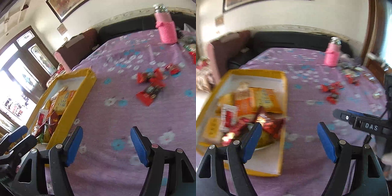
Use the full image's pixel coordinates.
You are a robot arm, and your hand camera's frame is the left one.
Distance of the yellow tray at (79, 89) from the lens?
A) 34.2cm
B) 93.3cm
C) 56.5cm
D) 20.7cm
D)
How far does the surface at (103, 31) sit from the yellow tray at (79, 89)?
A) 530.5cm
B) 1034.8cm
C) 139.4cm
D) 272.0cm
C)
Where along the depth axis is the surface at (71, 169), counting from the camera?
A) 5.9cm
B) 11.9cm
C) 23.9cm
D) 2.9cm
B)
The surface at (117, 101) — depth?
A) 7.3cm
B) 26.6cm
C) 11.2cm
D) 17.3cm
D)
